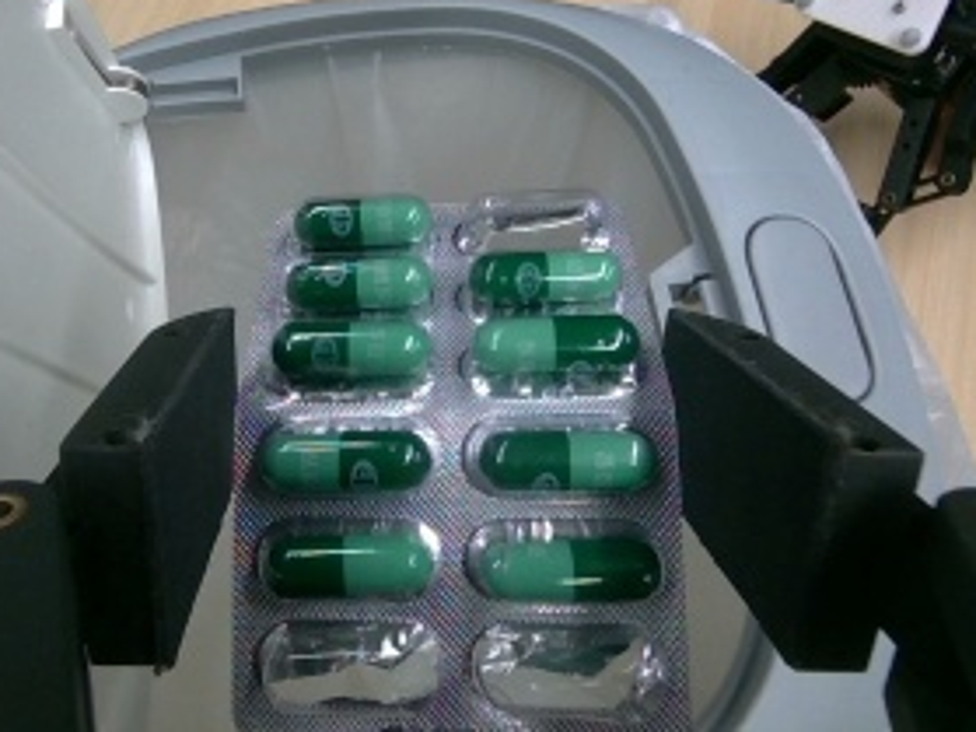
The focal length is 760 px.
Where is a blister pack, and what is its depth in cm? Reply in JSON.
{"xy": [460, 583], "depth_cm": 8.1}
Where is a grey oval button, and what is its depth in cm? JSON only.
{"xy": [795, 267], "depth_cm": 15.8}
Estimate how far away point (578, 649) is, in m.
0.080
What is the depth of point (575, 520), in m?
0.082
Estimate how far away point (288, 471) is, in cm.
8.4
